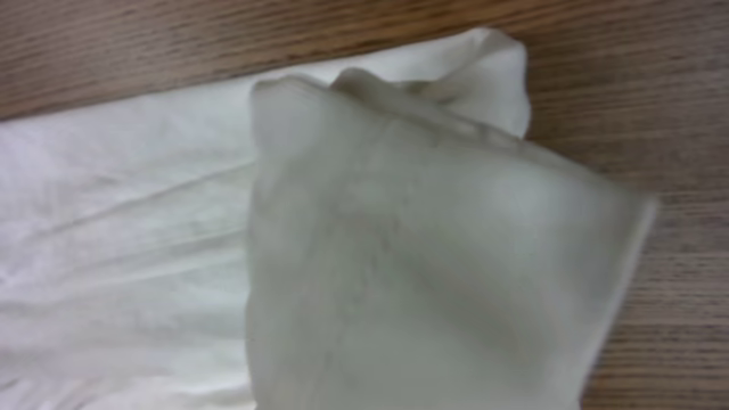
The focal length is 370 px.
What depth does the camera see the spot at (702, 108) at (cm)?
approx. 12.3 cm

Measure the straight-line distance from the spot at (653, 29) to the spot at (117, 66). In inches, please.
approx. 7.8 in

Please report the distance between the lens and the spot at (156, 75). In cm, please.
approx. 15.1 cm

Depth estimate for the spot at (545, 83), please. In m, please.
approx. 0.129 m

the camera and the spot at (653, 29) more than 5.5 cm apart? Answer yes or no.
yes

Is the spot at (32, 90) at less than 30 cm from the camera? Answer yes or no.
yes

